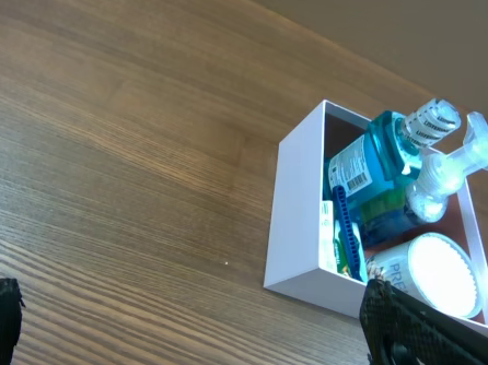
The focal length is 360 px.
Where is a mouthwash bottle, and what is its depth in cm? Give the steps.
Pixel: (375, 165)
Endpoints: (346, 193), (448, 101)
Apparent size = √((448 - 346)² + (193 - 101)²) = 137 px
True size ≈ 12.3 cm
Depth = focal length · true size / apparent size = 360 · 12.3 / 137 = 32.3 cm
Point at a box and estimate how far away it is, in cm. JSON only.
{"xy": [298, 224], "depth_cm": 33.4}
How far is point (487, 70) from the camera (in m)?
0.58
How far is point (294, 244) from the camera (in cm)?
32.6
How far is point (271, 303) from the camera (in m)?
0.35
